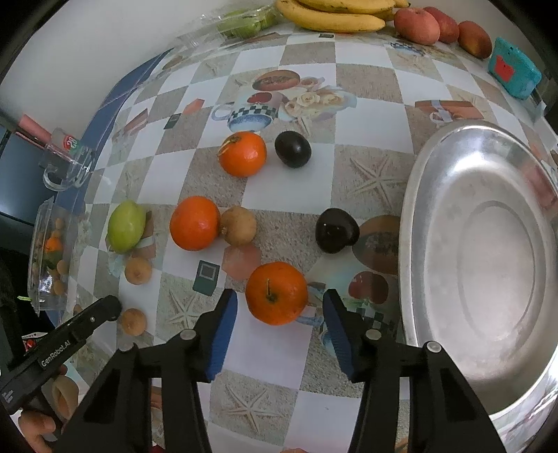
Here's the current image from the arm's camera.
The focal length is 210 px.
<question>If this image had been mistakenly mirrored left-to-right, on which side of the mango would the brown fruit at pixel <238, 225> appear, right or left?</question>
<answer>Left</answer>
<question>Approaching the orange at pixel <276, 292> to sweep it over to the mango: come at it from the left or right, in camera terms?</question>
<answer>Right</answer>
